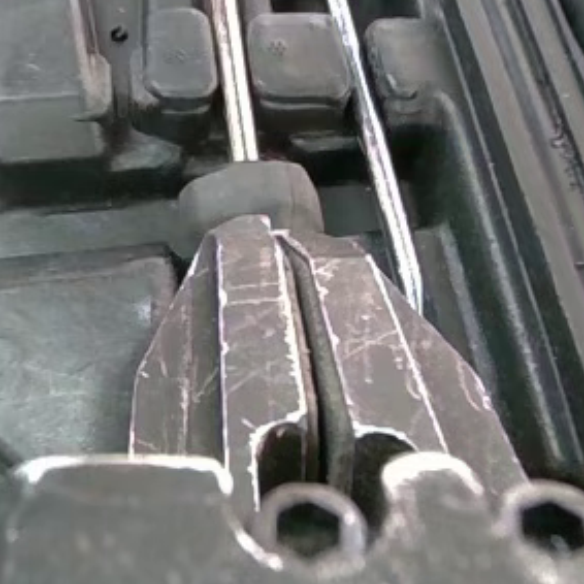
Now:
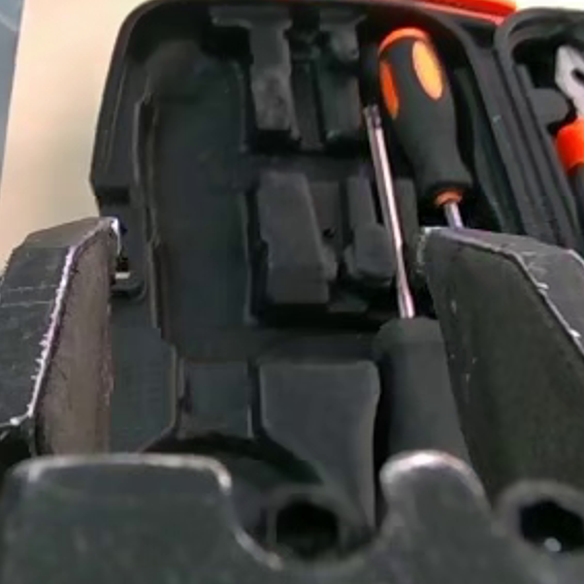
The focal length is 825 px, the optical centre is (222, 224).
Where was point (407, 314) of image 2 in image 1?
[246, 158]
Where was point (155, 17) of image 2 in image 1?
out of view
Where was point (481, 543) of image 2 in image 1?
on the gripper
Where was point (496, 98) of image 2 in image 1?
out of view
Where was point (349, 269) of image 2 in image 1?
[135, 91]
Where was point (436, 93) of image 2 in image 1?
out of view
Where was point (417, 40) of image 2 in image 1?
out of view
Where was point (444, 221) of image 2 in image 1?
out of view
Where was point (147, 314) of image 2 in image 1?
out of view
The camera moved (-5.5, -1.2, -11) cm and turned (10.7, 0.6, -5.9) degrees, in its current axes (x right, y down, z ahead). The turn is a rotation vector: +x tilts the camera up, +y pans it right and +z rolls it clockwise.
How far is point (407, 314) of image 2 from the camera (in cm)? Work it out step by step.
In image 1: (246, 158)
Lens distortion: small
With the camera's turn undone = (246, 158) rotated by (-10.7, -0.6, 5.9) degrees = (236, 315)
Shift in x = 236 - 407 = -171 px
Pixels from centre = 236 - 222 = 14 px
Depth = (focal length * move right - pixels from centre * move ahead) / shift = (825 * (-5.5) - 14 * (-11)) / (-171) = (-4537.5 - (-154)) / (-171) = -4383.5 / (-171) = 25.6 cm
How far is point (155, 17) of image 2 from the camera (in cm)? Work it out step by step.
In image 1: out of view, so can't triangulate
Estimated depth ≈ 31.8 cm
